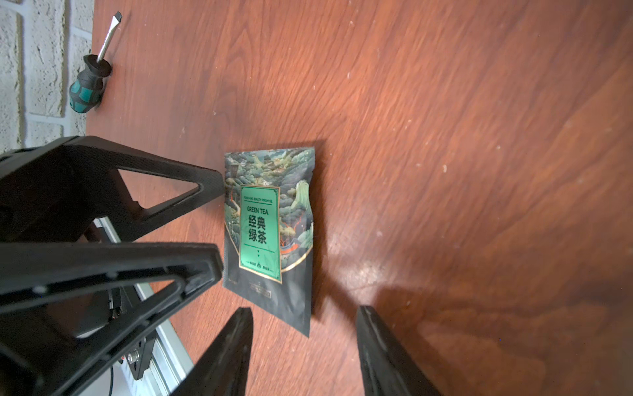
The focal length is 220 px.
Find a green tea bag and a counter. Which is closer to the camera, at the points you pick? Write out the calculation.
Green tea bag: at (271, 233), depth ~ 12.5 cm
Counter: at (445, 172), depth ~ 8.2 cm
Depths: 8.2 < 12.5
Closer to the camera: counter
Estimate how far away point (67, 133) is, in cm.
42.4
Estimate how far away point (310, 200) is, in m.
0.12
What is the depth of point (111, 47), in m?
0.28
